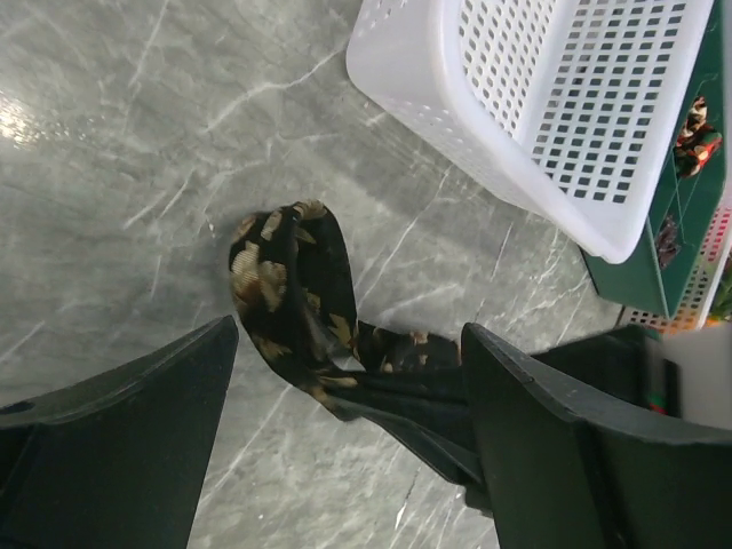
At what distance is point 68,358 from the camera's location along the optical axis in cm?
18.9

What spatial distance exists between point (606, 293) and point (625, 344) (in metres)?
0.474

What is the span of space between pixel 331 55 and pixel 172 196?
0.118 metres

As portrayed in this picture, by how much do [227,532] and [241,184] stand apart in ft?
0.660

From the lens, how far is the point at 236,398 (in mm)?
248

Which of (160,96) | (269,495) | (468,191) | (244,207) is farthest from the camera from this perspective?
(468,191)

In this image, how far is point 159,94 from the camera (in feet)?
0.632

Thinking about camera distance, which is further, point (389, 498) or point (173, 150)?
point (389, 498)

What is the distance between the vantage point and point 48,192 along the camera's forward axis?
0.173 metres

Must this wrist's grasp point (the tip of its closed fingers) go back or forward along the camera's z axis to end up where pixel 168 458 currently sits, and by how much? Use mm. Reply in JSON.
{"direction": "back", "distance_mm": 48}

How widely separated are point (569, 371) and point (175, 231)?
17.7 cm

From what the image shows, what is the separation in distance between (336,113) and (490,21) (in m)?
0.153

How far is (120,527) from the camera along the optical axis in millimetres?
83

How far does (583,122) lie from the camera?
0.348 metres

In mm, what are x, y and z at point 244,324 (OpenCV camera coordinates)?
(-52, 20, 195)

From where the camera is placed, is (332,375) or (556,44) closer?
(332,375)

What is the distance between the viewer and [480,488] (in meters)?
0.201

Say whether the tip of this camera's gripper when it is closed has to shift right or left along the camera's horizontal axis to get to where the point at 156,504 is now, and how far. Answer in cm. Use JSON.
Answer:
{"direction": "left", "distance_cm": 3.9}

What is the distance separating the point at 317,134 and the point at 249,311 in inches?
4.49

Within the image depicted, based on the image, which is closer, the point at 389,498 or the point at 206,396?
the point at 206,396

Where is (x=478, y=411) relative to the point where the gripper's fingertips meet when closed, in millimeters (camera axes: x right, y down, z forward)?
(38, 20, -24)

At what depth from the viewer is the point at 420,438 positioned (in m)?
0.205

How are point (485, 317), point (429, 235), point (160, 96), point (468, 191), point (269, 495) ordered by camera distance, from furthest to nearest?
point (485, 317)
point (468, 191)
point (429, 235)
point (269, 495)
point (160, 96)

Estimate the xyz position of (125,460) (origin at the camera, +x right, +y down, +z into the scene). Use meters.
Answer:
(-0.045, 0.034, 0.083)

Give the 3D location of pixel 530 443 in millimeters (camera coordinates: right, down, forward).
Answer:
(32, 32, 87)

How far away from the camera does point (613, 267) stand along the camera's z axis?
499 millimetres

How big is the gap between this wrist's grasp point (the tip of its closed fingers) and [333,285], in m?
0.091
